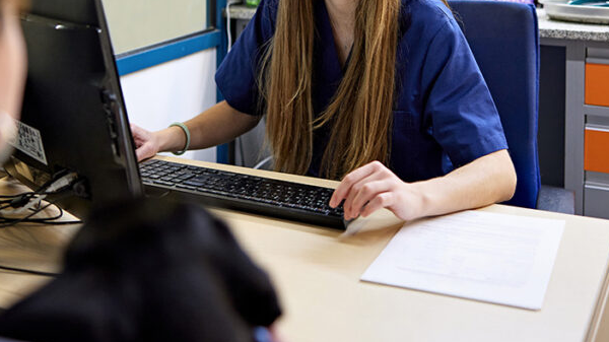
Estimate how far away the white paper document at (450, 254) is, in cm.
125.8
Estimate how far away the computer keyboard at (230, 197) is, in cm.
153.4
